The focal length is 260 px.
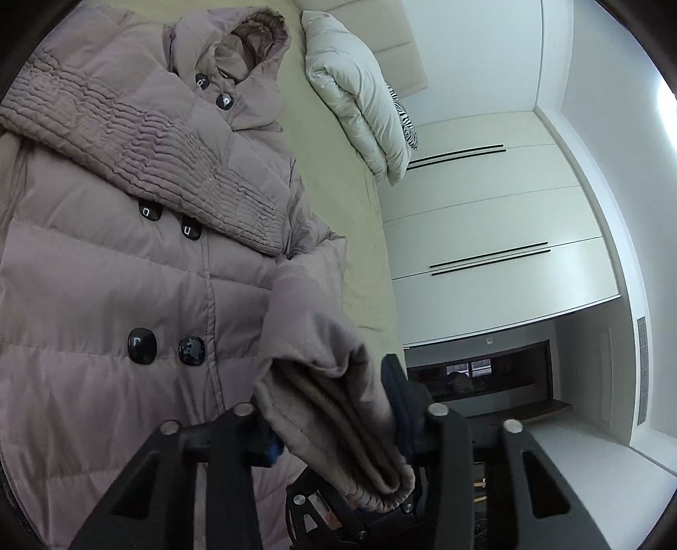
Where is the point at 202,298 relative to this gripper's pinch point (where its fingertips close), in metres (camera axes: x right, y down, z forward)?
(-0.128, -0.029, 0.091)

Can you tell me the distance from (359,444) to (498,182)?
225.1cm

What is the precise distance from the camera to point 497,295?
1.55 metres

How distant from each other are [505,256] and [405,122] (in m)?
1.14

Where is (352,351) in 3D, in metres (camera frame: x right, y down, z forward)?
(0.005, 0.021, 0.091)

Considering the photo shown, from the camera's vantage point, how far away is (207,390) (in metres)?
0.20

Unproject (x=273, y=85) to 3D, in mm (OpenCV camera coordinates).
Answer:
(-119, -378, 350)

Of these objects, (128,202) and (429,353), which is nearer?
(128,202)

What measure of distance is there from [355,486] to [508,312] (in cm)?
182.1

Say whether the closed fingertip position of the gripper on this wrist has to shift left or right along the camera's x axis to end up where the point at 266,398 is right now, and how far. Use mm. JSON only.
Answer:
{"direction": "left", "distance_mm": 26}

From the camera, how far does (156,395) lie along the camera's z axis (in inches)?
6.05

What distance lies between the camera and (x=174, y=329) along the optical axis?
0.615 feet

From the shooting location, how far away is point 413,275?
183.3 centimetres

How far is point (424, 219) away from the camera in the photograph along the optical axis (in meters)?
1.88

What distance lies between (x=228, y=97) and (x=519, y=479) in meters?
0.45

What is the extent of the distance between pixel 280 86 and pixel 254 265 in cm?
53.7

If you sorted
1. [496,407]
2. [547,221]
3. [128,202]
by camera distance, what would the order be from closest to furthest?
[128,202], [547,221], [496,407]

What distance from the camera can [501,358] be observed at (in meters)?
2.97

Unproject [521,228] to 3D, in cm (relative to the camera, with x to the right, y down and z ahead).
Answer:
(136.1, -47.7, 154.5)

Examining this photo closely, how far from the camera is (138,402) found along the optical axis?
13.6cm

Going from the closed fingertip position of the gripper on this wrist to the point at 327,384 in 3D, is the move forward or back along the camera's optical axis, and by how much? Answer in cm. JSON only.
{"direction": "back", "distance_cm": 3.7}

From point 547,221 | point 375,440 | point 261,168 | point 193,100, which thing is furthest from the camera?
point 547,221

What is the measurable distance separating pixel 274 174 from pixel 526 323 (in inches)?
70.37

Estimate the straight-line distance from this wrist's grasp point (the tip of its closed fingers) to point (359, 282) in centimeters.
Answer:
63.8

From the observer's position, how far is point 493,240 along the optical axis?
1.63m

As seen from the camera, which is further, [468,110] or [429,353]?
[429,353]

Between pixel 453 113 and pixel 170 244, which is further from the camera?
pixel 453 113
